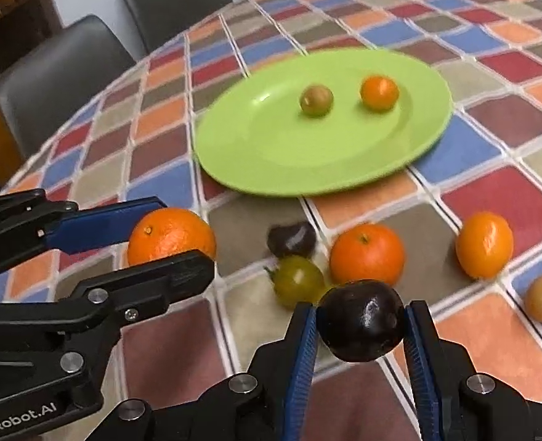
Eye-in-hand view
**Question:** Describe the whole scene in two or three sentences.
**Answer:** A black gripper reaches over a table with a multicoloured tiled surface, with a shiny, dark round item between its fingertips. Small round and oval items in orange, green and dark colours are scattered on the table, and a light green plate behind them holds two more. Part of a dark chair is visible in the upper left.

**Question:** How far back from the lens is the oval orange fruit at (x=483, y=246), in millimeters?
**Answer:** The picture puts the oval orange fruit at (x=483, y=246) at a depth of 171mm.

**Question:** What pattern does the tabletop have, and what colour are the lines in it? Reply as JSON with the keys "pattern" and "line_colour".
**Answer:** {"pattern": "grid of multicoloured tiles", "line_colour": "white"}

**Question:** Distance, the green tomato-like fruit at (x=299, y=278) to the dark plum-like fruit at (x=362, y=319), in millimeters?
**Answer:** Straight-line distance, the green tomato-like fruit at (x=299, y=278) to the dark plum-like fruit at (x=362, y=319): 90mm.

